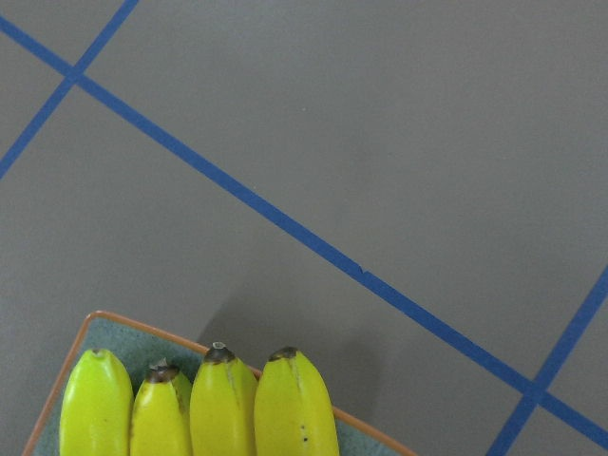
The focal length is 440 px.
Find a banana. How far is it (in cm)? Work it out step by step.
Location: (294, 422)
Opposite edges: (255, 401), (330, 401)
Apparent size = 330 - 255 = 75 px
Real size: about 4.1 cm
Depth = focal length * real size / apparent size = 440 * 4.1 / 75 = 24.1 cm
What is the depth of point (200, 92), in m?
0.35
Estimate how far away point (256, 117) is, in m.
0.34
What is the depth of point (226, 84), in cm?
34.7
